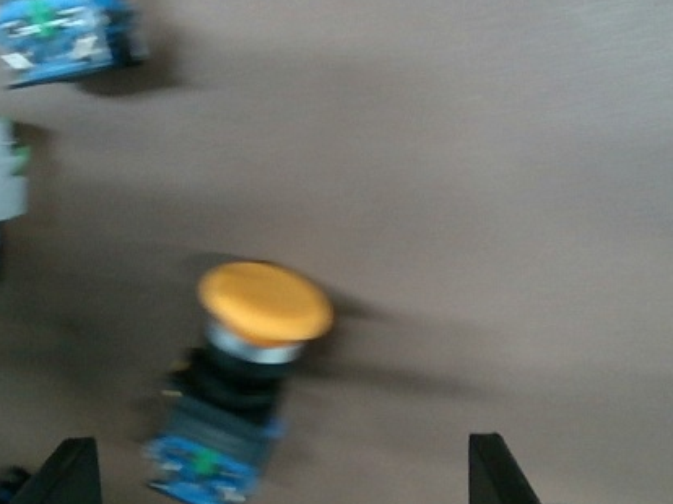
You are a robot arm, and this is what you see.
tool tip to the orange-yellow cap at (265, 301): 4.5 cm
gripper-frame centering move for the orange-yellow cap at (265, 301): left: 0.7 cm, up: 3.1 cm
